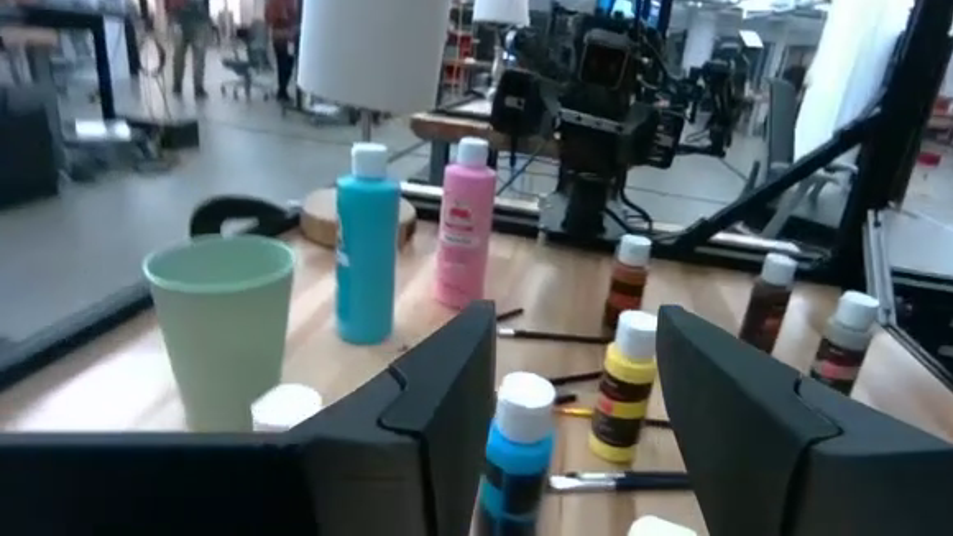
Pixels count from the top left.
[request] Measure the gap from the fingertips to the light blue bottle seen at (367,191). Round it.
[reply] 34 cm.
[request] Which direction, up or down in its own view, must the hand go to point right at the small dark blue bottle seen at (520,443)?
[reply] Down.
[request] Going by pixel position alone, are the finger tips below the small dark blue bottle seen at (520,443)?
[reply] No.
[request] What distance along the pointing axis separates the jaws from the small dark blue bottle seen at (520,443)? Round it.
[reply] 11 cm.
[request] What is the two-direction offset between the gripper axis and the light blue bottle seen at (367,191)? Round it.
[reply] 14 cm left, 5 cm down.
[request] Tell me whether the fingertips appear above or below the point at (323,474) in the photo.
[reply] Above.
